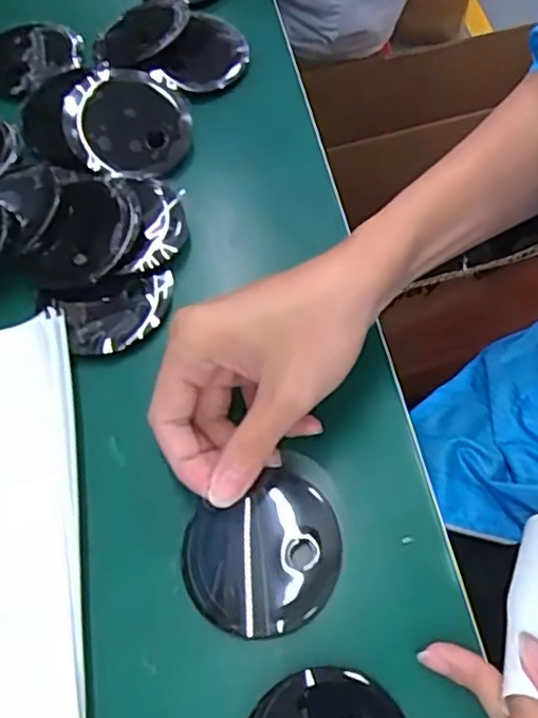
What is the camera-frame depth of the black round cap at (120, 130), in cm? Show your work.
Opposite edges: (63, 123), (192, 123)
Actual size parallel to the image plane: about 9.1 cm
Size in pixels = 192 - 63 = 129 px
Focal length: about 670 px
Distance = focal length * actual size / size in pixels = 670 * 9.1 / 129 = 47.3 cm
